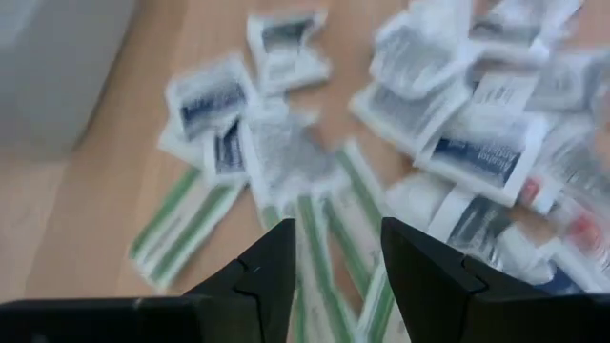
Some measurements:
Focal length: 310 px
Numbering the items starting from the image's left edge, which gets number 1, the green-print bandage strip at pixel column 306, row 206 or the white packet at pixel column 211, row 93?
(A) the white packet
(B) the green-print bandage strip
(A)
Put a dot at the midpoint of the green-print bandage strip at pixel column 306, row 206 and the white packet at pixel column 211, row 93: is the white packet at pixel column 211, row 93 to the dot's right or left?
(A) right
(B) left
(B)
